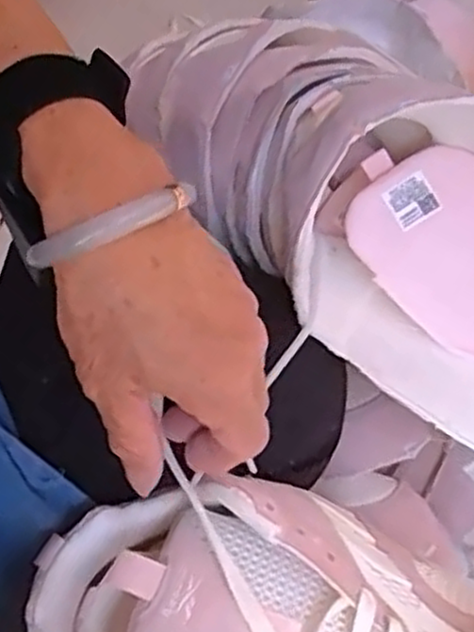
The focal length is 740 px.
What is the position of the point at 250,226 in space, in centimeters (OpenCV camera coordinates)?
(0.7, -5.0, 40.3)

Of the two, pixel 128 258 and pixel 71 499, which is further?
pixel 71 499

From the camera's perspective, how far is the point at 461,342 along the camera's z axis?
41.4 centimetres

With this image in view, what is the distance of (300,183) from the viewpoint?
353 millimetres

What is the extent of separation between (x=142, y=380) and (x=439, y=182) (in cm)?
21.3

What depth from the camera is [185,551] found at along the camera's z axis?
1.102 ft

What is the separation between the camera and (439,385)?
0.400 metres

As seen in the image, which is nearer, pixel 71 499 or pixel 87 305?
pixel 87 305

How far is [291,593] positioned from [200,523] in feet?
0.157

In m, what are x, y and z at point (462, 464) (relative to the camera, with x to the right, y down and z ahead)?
(0.152, 0.098, 0.526)

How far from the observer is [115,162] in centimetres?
26.1

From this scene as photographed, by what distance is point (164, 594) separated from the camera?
0.328 metres

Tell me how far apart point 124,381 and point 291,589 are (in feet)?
0.408

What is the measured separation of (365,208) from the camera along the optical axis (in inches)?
15.87

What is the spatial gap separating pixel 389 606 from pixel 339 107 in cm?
22.5

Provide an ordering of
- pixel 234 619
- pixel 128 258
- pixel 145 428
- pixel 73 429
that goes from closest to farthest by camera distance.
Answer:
pixel 128 258 < pixel 145 428 < pixel 234 619 < pixel 73 429

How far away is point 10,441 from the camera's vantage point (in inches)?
14.13

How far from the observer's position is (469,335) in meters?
0.415

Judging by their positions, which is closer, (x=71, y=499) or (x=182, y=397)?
(x=182, y=397)

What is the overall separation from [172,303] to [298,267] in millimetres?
114

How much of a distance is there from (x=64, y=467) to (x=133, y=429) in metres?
0.101

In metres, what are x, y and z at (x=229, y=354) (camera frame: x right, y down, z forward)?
(-0.003, 0.013, 0.271)

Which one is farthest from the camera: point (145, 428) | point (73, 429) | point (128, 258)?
point (73, 429)
